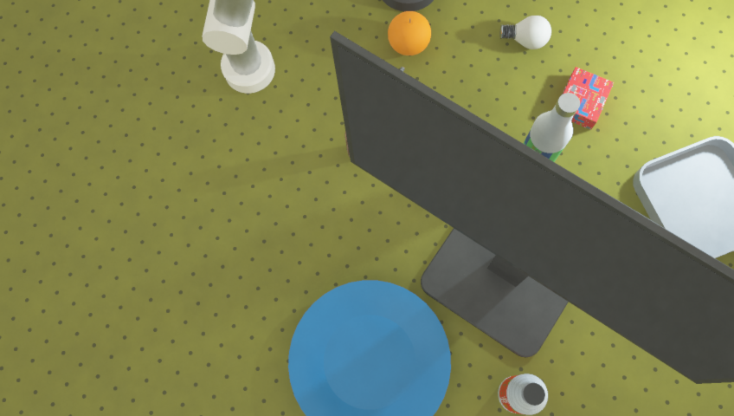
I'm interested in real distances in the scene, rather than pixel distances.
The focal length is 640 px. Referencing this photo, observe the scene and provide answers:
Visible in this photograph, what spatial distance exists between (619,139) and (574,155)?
85 millimetres

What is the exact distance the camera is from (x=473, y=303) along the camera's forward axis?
3.412 ft

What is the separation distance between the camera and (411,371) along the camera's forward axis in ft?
3.344

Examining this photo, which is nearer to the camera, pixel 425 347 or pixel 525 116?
pixel 425 347

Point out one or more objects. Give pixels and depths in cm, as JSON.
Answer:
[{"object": "box", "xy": [589, 95], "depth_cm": 111.2}, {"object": "bottle", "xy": [553, 127], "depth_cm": 94.5}, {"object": "bulb", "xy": [528, 32], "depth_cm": 113.1}]

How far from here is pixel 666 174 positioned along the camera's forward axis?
1.098m

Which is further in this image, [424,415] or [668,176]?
[668,176]

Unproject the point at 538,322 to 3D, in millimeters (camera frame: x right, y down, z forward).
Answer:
(276, 184, 1028)

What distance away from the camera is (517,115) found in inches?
44.94

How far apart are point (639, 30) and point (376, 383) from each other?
31.24 inches

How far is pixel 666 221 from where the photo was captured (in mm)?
1075

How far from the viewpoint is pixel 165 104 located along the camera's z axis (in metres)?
1.171

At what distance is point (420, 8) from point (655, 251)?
74.9 cm

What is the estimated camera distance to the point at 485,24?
1.196 m

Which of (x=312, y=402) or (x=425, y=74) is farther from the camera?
(x=425, y=74)

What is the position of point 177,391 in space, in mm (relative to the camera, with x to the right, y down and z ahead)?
(-304, 293, 1027)

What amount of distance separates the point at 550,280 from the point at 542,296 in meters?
0.182

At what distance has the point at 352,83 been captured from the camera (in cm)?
70.2
